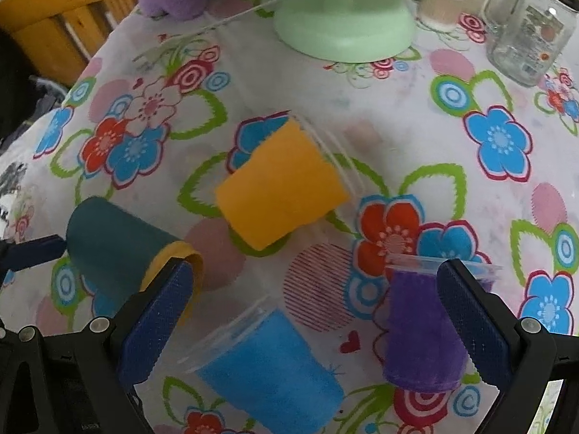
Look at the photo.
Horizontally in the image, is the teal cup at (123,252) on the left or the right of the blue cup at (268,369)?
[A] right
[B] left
[B] left
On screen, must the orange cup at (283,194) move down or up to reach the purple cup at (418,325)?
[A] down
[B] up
[A] down
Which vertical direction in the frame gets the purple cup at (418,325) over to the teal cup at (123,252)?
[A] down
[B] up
[B] up
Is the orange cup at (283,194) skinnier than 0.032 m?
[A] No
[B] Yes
[A] No
